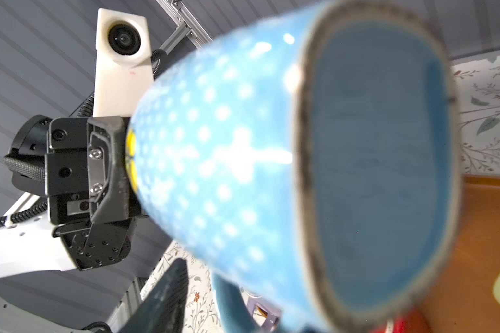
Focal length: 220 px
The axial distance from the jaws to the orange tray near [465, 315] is 62 millimeters.
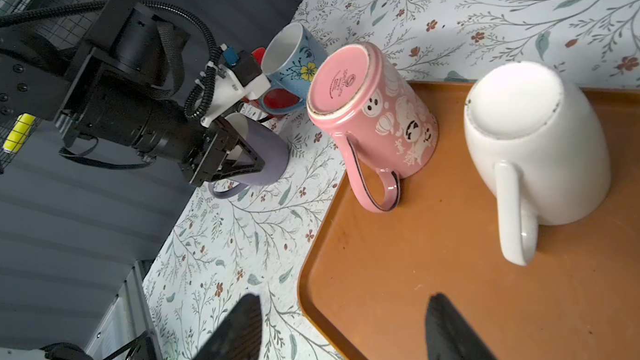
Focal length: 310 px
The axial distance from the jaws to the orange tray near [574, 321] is 67 millimeters.
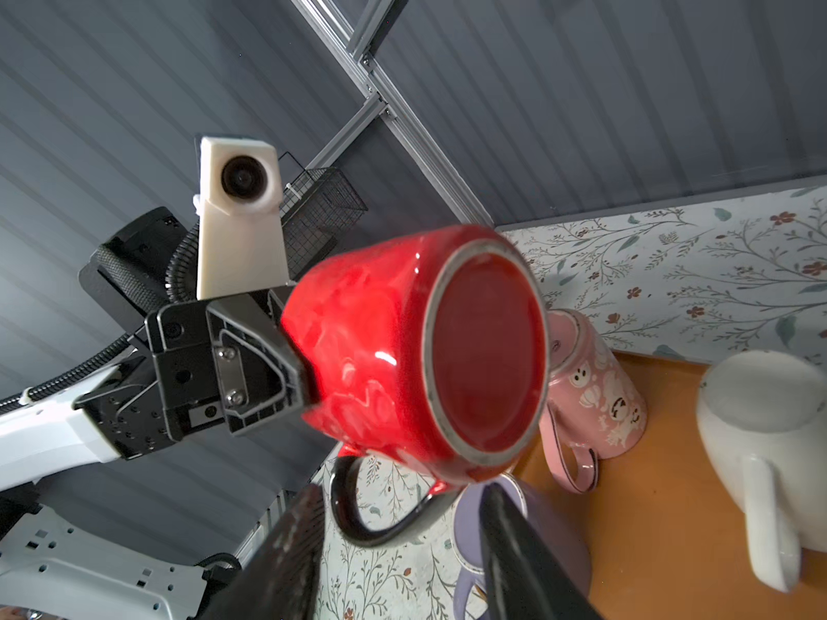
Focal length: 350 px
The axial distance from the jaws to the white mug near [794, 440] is 68 millimeters.
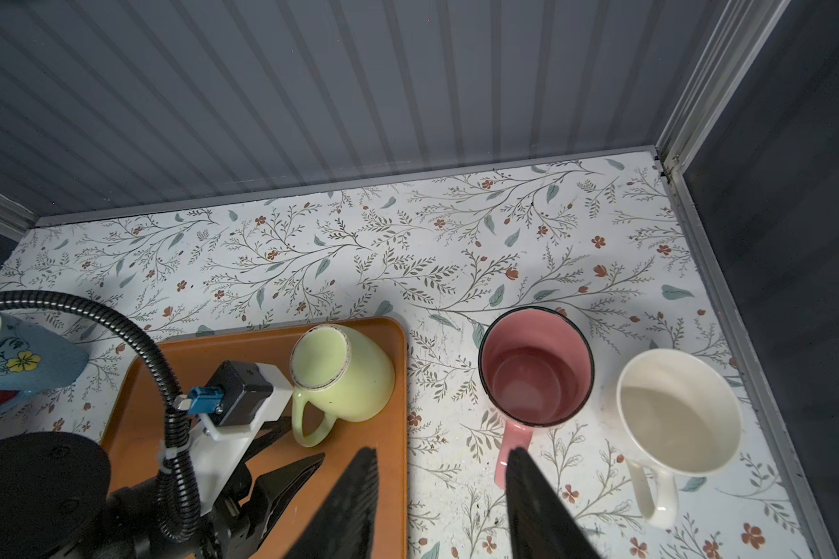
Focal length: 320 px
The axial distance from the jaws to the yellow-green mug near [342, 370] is 155 millimeters.
